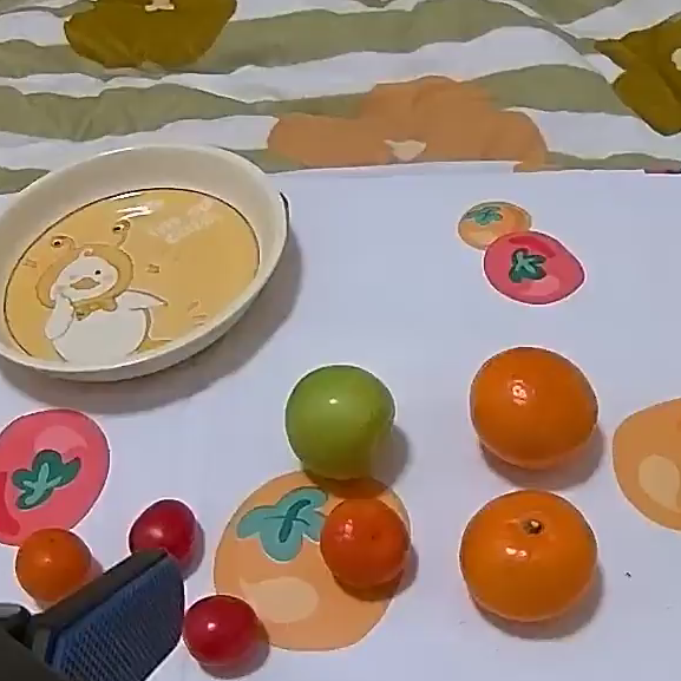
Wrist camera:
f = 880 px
Query: Which half of the photo should I crop off to remove the large orange at column 531, row 403, left or right?
Result: right
Query: Would a sticker reading 'bigger of the pair' be misplaced if it went on the cherry tomato at column 222, row 626 rather than the large orange at column 531, row 403?
Result: yes
Query: To get the cherry tomato at column 222, row 626 out of the picture by the shortest sideways route, do I slide it left or right?
Result: left
Query: A speaker who always confuses left and right asks for 'the left one' of the large orange at column 531, row 403 and the cherry tomato at column 222, row 626 in this picture. Which do they actually want, the large orange at column 531, row 403 or the cherry tomato at column 222, row 626?
Result: the large orange
Query: A horizontal line sweeps up the photo from the bottom edge. Which of the cherry tomato at column 222, row 626 or the large orange at column 531, row 403 does it touch first?
Result: the cherry tomato
Query: If the cherry tomato at column 222, row 626 were tagged 'small' and the large orange at column 531, row 403 tagged 'large', would the tags be wrong?
Result: no
